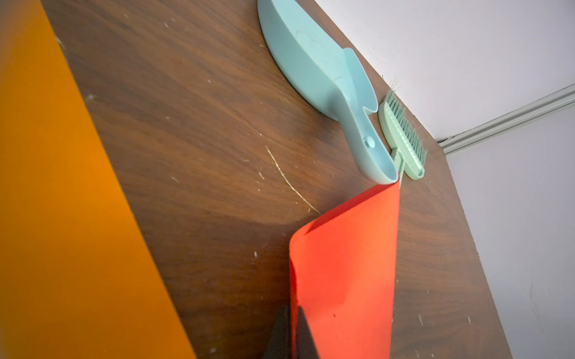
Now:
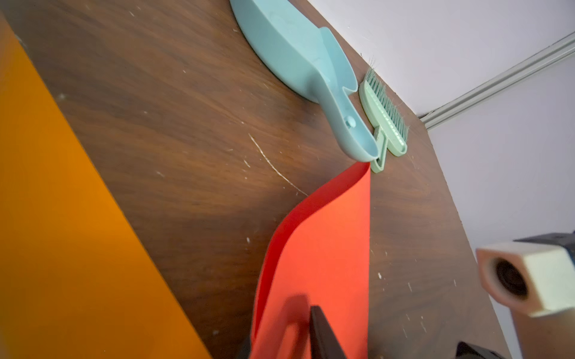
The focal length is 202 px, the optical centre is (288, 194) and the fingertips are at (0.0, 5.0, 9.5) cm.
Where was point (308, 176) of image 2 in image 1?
[321, 193]
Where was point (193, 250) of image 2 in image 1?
[199, 260]
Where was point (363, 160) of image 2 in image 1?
[380, 182]
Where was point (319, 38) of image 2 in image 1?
[342, 58]
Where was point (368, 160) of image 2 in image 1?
[386, 182]
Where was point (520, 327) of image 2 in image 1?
out of view
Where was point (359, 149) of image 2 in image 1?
[377, 170]
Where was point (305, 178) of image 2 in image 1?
[318, 195]
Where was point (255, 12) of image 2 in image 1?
[282, 29]
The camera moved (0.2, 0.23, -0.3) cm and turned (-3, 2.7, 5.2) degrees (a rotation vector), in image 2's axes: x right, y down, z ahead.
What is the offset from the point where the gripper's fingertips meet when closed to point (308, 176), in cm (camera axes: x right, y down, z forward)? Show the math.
Match in image 1: (321, 193)
Lens distortion: small
With the camera's turn undone = (321, 193) rotated by (3, -2.7, -5.2) degrees = (311, 180)
Shift in y = 180 - 176 = 4 px, too small to triangulate
Depth ≈ 15.5 cm
Right of the camera = (x - centre x) * depth / focal length = (308 - 288) * 15.5 / 202 = 1.5 cm
Down from the camera = (y - centre y) * depth / focal length = (176 - 194) * 15.5 / 202 = -1.4 cm
Offset = (right, down, depth) - fingertips = (1.5, -1.4, 15.5) - (0.0, 5.0, 9.5) = (1.5, -6.4, 6.0) cm
Would closing now pinch that exact spot? no
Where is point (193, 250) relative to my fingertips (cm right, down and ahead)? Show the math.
Match in image 1: (199, 260)
Lens distortion: small
With the camera's turn undone = (199, 260) rotated by (3, -2.7, -5.2) degrees = (195, 258)
Shift in y = 258 - 250 = 8 px, too small to triangulate
Depth ≈ 8.8 cm
Right of the camera = (x - centre x) * depth / focal length = (193 - 288) * 8.8 / 202 = -4.1 cm
Down from the camera = (y - centre y) * depth / focal length = (250 - 194) * 8.8 / 202 = 2.4 cm
Offset = (right, down, depth) - fingertips = (-4.1, 2.4, 8.8) - (0.0, 5.0, 9.5) = (-4.1, -2.6, -0.7) cm
Would closing now pinch that exact spot? no
